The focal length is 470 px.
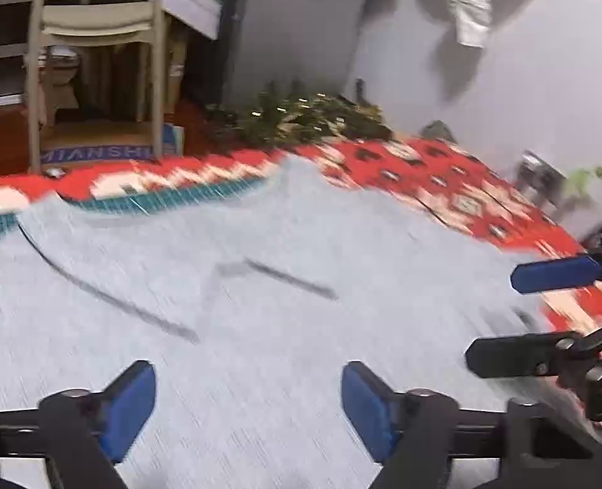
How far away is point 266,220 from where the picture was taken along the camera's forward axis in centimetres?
39.5

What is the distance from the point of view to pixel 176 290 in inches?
12.24

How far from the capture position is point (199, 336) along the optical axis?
0.29m

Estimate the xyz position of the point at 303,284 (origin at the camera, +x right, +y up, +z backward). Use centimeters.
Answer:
(0.2, -3.0, -35.4)

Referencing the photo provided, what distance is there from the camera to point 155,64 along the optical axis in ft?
3.63

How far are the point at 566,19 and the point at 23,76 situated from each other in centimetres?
181.3

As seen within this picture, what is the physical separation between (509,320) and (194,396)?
10.17 inches

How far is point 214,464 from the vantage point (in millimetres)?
218

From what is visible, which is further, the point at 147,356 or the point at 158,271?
the point at 158,271

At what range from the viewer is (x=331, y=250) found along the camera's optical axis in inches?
15.34

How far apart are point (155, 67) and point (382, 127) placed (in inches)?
38.04

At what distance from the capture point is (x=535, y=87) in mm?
1248

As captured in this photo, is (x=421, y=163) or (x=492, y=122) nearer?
(x=421, y=163)

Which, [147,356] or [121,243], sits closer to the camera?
[147,356]

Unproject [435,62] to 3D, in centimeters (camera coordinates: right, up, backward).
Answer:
(48.4, 63.9, -153.5)

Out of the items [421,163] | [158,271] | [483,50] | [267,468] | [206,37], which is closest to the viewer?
[267,468]

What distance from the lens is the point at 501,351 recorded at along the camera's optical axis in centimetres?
28.5

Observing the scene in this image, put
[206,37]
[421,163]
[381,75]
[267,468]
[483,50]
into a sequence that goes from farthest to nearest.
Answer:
[381,75] → [206,37] → [483,50] → [421,163] → [267,468]

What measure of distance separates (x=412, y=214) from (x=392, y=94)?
1412 millimetres

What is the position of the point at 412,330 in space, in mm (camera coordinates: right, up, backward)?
(84, -63, -341)

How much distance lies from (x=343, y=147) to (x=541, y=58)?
3.331ft

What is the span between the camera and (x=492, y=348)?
0.963 feet

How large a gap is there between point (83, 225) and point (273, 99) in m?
1.27
